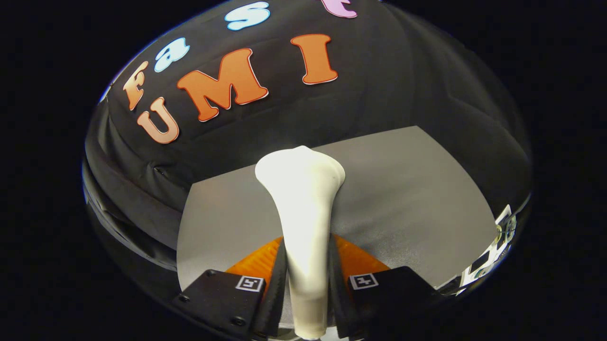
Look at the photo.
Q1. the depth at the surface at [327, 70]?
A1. Depth: 23.9 in.

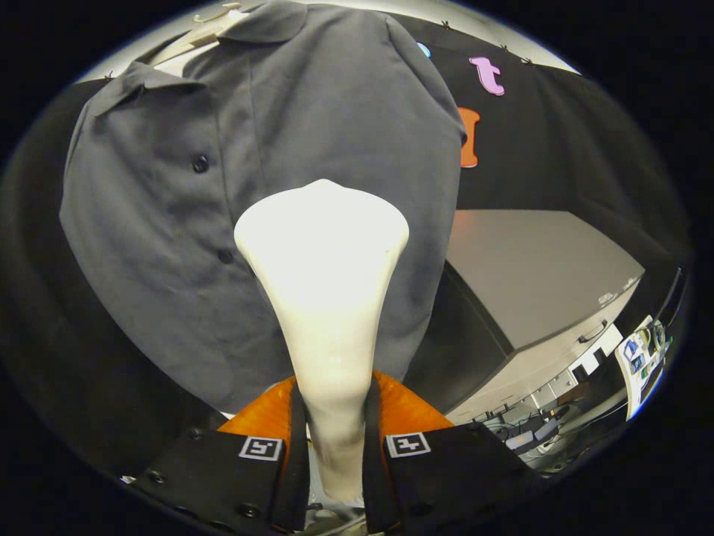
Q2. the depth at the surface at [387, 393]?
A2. Depth: 4.3 in.

